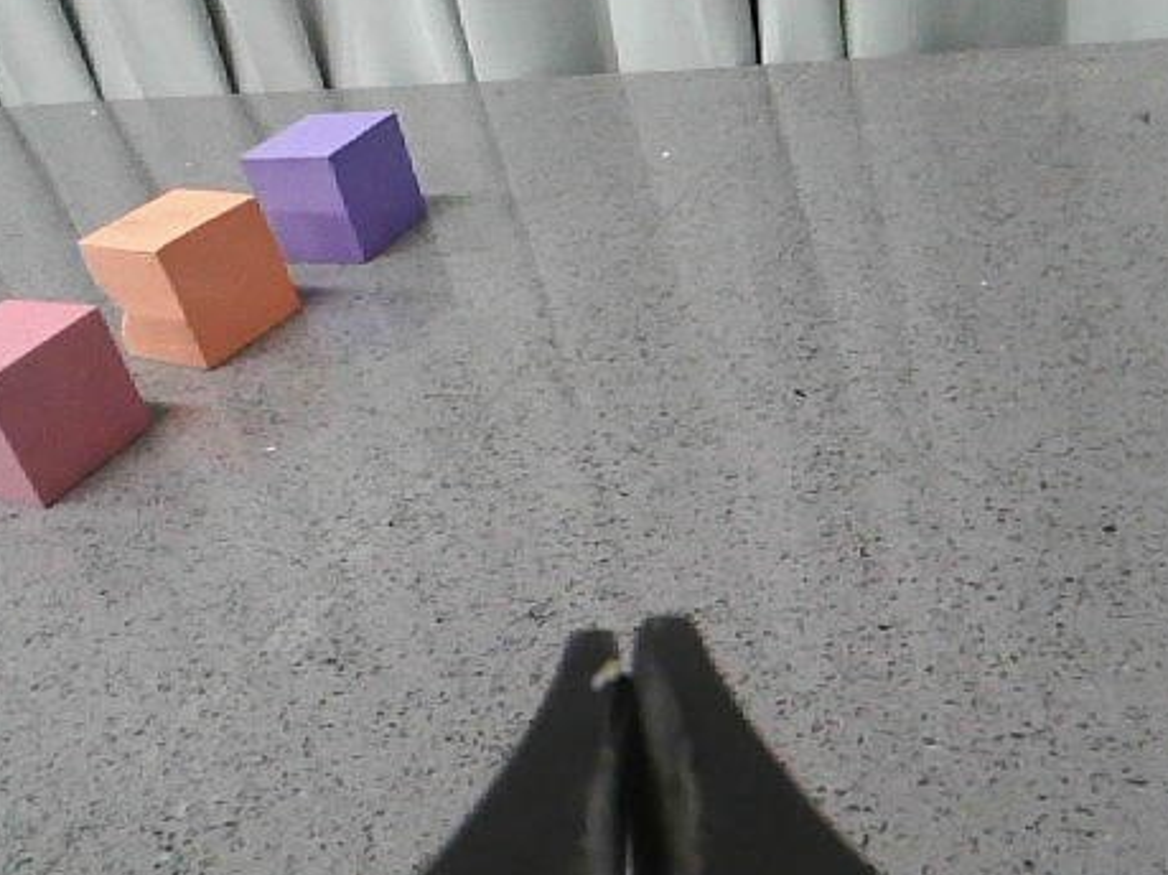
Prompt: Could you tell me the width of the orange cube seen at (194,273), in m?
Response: around 0.075 m

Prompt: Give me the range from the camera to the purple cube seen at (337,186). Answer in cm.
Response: around 62.5 cm

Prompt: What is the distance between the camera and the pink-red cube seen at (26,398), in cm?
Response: around 48.6 cm

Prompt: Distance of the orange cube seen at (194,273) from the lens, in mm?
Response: around 560 mm

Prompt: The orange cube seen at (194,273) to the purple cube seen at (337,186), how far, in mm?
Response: around 94 mm

